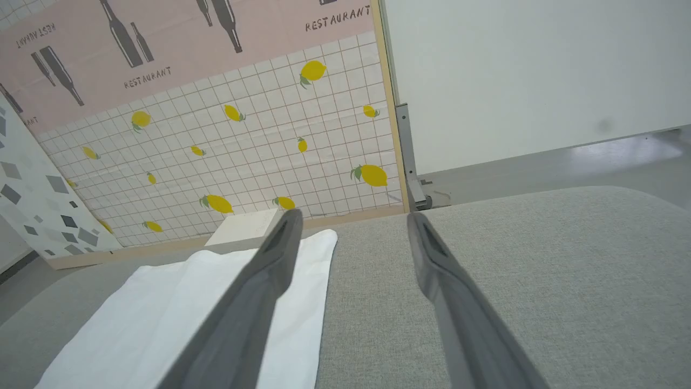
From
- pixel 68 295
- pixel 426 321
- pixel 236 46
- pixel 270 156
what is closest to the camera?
pixel 426 321

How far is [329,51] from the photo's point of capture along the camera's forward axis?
722 mm

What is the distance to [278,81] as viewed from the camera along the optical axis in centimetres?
77.3

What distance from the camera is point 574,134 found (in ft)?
3.128

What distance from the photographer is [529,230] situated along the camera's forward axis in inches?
12.27

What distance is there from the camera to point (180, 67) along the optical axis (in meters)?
0.771

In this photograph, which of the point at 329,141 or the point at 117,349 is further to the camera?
the point at 329,141

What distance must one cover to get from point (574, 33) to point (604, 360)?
40.21 inches

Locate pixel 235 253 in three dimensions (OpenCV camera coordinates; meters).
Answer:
(-0.172, 0.094, 0.416)

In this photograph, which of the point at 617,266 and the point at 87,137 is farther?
the point at 87,137

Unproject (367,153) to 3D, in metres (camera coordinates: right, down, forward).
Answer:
(0.075, -0.129, 0.858)

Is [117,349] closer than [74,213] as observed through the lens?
Yes

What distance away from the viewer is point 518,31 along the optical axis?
0.807 m

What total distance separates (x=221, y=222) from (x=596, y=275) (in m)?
1.108

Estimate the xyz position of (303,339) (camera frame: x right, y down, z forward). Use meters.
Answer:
(-0.039, 0.139, 0.253)

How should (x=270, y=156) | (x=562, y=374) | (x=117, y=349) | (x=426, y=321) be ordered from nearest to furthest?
1. (x=562, y=374)
2. (x=426, y=321)
3. (x=117, y=349)
4. (x=270, y=156)

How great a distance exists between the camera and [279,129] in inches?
33.26

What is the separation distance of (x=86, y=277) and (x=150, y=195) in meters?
0.613

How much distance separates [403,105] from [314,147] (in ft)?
1.152

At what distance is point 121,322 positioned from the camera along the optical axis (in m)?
0.335

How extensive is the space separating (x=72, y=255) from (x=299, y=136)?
54.48 inches

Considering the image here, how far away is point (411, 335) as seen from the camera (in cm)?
23.3

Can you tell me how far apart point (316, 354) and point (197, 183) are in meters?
0.924
